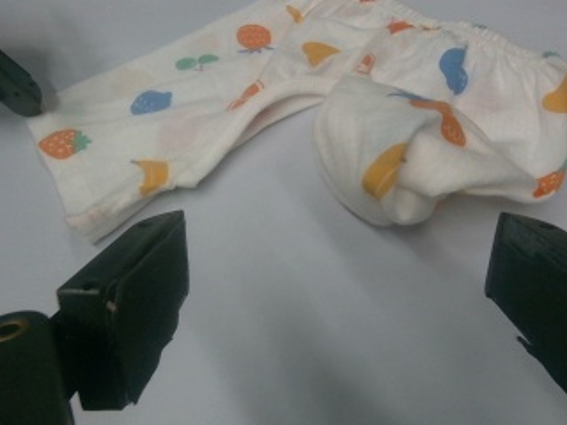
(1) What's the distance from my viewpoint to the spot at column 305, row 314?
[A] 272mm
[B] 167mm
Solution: [B] 167mm
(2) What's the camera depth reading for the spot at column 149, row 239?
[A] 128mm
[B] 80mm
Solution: [B] 80mm
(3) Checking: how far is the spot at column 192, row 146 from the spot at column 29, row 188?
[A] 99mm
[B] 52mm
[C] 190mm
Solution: [A] 99mm
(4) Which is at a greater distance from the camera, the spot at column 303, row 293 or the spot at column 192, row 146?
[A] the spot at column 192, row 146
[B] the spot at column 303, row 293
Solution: [A] the spot at column 192, row 146
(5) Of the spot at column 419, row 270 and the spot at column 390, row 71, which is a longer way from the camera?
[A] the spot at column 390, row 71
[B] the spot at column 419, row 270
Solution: [A] the spot at column 390, row 71
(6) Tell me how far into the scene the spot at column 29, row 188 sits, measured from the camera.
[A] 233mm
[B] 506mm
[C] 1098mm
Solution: [A] 233mm
